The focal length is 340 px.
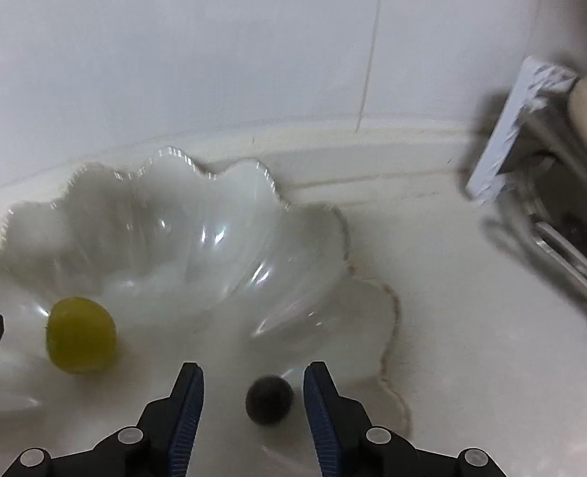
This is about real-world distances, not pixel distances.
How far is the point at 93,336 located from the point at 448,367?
23.8cm

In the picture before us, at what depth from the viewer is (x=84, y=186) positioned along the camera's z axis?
21.0 cm

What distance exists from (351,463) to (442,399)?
16.8cm

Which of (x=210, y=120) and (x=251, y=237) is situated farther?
(x=210, y=120)

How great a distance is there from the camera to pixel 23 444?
133 mm

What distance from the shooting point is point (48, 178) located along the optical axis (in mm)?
230

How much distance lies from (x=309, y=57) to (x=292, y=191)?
0.123 m

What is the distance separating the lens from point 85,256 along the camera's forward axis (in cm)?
21.5

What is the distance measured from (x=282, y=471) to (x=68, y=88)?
0.940ft

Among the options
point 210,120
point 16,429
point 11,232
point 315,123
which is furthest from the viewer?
point 315,123

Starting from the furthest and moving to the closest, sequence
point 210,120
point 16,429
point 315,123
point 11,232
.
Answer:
point 315,123
point 210,120
point 11,232
point 16,429

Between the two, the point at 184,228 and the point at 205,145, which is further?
the point at 205,145

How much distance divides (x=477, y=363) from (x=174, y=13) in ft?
1.055

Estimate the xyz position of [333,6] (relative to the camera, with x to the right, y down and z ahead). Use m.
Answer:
(0.033, -0.167, 0.201)

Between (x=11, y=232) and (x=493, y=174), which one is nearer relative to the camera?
(x=11, y=232)

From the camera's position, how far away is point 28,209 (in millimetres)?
188

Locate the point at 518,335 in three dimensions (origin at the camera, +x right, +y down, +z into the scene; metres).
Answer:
(0.195, 0.073, 0.234)

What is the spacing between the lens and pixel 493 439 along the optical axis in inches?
7.05

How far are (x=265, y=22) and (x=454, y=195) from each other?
0.249 metres

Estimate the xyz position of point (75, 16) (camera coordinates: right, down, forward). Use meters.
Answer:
(-0.130, -0.150, 0.149)

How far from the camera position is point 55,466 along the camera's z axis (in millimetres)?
51

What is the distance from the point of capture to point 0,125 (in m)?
0.177

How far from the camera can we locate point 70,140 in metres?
0.217
